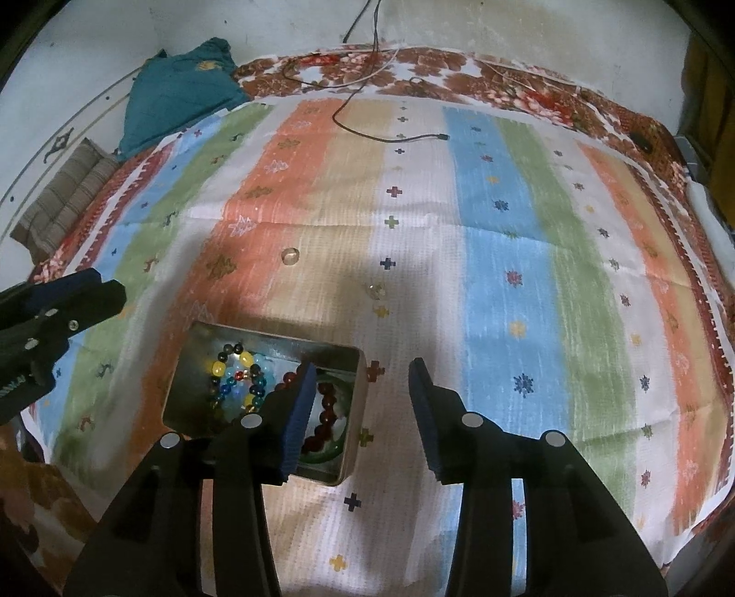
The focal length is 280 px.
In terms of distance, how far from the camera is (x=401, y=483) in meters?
0.186

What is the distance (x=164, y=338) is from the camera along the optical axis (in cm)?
24.9

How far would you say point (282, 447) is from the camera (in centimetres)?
6.9

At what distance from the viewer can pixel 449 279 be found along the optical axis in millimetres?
276

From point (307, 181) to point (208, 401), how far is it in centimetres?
30.7

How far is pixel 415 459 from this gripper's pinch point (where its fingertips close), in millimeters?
117

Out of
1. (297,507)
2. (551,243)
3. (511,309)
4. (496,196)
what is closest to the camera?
(297,507)

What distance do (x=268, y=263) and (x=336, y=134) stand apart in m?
0.282

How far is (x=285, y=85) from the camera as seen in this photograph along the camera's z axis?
0.595 meters

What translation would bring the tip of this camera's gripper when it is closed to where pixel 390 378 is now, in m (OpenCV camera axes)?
(0.019, 0.029, 0.104)

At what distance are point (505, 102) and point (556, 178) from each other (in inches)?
13.16

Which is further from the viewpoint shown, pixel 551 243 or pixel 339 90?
pixel 339 90

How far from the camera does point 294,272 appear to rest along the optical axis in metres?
0.295

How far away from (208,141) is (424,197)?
0.482 m

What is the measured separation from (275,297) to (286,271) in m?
0.034

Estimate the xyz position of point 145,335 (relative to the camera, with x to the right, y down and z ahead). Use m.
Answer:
(-0.255, 0.041, 0.252)

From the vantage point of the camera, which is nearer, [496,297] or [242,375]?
[242,375]

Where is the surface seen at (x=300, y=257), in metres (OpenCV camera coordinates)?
(-0.073, -0.048, 0.303)

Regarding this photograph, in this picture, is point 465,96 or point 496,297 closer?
point 496,297

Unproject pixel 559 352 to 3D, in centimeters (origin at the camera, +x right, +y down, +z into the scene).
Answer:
(19.5, 5.2, 23.4)

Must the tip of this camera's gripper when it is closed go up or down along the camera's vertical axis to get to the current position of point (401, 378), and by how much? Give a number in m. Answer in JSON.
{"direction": "down", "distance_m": 0.029}

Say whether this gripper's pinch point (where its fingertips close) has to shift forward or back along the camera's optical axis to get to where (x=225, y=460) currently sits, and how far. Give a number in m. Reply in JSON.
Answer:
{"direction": "back", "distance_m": 0.070}

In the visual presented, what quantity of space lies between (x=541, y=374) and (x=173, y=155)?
2.499ft

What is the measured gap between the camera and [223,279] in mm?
289

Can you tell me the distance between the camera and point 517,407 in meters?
0.210

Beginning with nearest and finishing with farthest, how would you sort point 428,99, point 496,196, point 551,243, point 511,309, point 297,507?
point 297,507 < point 511,309 < point 551,243 < point 496,196 < point 428,99

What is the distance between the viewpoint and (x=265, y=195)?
35.7 cm
